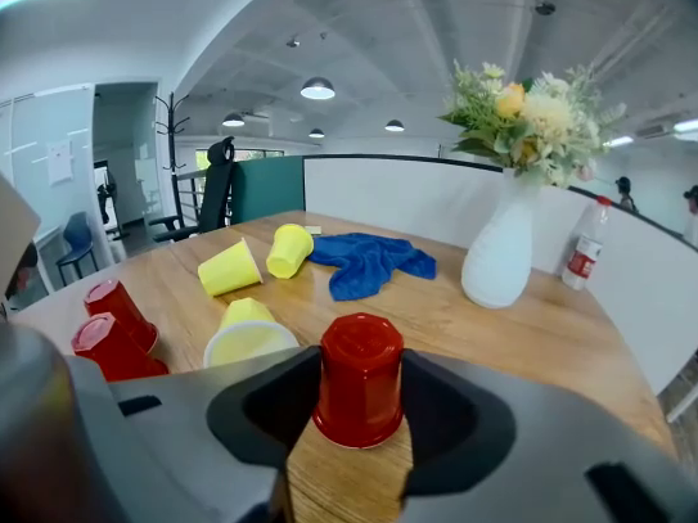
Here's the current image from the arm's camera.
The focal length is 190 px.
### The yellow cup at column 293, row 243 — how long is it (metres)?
0.094 m or so.

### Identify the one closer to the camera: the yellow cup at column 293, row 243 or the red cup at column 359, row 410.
Closer: the red cup

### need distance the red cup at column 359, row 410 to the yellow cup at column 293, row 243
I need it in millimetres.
They're about 264 mm apart.

